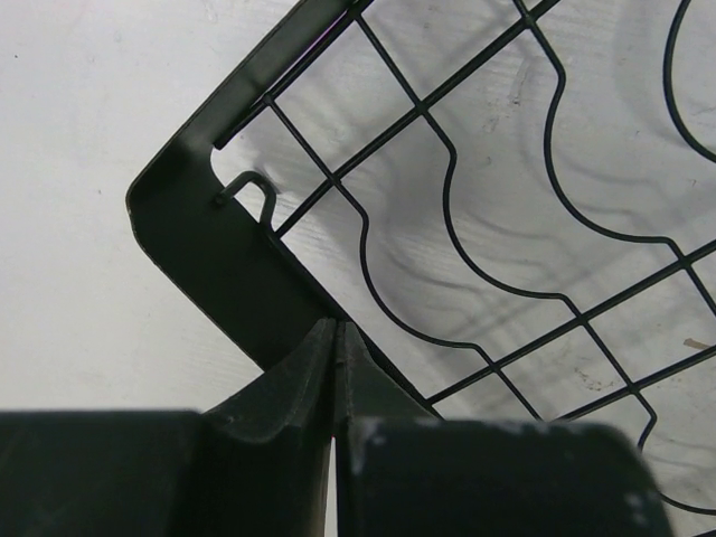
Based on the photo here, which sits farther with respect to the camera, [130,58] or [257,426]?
[130,58]

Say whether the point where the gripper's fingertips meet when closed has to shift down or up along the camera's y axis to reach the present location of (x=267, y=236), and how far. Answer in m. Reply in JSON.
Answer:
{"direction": "up", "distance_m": 0.031}

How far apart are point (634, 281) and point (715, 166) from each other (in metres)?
0.047

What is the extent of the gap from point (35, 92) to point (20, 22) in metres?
0.024

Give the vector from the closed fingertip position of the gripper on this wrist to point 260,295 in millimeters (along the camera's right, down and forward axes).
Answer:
(-26, -10, 11)

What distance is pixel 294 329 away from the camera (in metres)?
0.168

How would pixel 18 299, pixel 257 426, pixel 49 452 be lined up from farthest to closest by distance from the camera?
pixel 18 299, pixel 257 426, pixel 49 452

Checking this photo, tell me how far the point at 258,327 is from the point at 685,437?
194 mm

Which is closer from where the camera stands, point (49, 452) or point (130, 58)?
point (49, 452)

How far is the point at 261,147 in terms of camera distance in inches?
7.06

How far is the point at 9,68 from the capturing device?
0.179 meters

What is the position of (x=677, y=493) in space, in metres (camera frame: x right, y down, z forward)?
(0.151, 0.107, 0.227)

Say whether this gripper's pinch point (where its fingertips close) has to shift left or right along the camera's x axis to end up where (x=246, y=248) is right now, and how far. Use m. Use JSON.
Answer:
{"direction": "left", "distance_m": 0.032}

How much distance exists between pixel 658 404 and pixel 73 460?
0.233 m

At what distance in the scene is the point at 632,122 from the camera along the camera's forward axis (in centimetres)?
15.8

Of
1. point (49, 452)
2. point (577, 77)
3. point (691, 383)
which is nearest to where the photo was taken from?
point (49, 452)

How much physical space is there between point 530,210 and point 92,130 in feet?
0.555

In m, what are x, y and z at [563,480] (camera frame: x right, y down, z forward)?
(0.013, 0.014, 0.031)

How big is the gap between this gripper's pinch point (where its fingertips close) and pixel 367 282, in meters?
0.053

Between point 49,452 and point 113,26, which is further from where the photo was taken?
point 113,26

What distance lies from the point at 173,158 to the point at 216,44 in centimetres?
5.2

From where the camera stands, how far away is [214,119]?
0.156 m

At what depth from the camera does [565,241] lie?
0.589 feet

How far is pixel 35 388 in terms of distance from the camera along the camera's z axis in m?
0.258

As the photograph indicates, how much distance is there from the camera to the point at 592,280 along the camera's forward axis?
18.5cm

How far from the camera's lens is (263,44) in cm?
15.0

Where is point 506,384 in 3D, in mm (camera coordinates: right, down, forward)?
(65, 51, 212)
